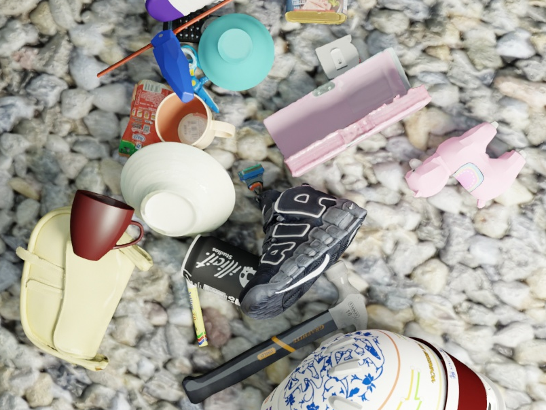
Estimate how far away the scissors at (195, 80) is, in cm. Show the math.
Opposite edges: (188, 45), (214, 112)
Real size across the view ≈ 11.4 cm
Apparent size = √((214 - 188)² + (112 - 45)²) = 72 px
Focal length ≈ 620 px
Distance from the camera = focal length · real size / apparent size = 620 · 11.4 / 72 = 98.2 cm
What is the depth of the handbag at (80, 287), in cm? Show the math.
Opposite edges: (137, 245), (82, 366)
Real size across the view ≈ 20.9 cm
Apparent size = √((137 - 82)² + (366 - 245)²) = 133 px
Distance from the camera = focal length · real size / apparent size = 620 · 20.9 / 133 = 97.4 cm
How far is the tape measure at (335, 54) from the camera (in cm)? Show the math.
Opposite edges: (320, 65), (357, 49)
Real size across the view ≈ 6.2 cm
Apparent size = √((357 - 320)² + (65 - 49)²) = 40 px
Distance from the camera = focal length · real size / apparent size = 620 · 6.2 / 40 = 96.1 cm
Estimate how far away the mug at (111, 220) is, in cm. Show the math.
Opposite edges: (69, 227), (143, 227)
Real size across the view ≈ 10.8 cm
Apparent size = 143 - 69 = 74 px
Distance from the camera = focal length · real size / apparent size = 620 · 10.8 / 74 = 90.5 cm
